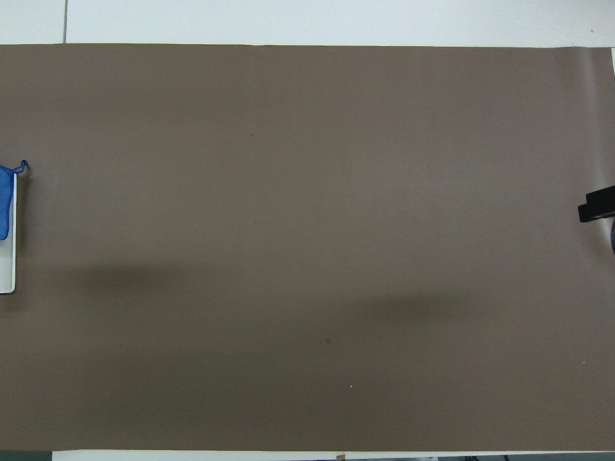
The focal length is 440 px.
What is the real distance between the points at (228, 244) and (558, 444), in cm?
71.3
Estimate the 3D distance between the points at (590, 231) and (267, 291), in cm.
63.7
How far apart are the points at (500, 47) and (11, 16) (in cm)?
101.4
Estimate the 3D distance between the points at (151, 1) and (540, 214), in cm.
89.5
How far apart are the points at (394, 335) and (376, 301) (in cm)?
7.4
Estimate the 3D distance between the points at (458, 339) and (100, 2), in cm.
98.8
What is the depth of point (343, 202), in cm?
86.5
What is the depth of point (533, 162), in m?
0.875
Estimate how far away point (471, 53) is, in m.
0.892
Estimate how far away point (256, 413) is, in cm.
81.7
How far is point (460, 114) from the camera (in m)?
0.882
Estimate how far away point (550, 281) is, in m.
0.845
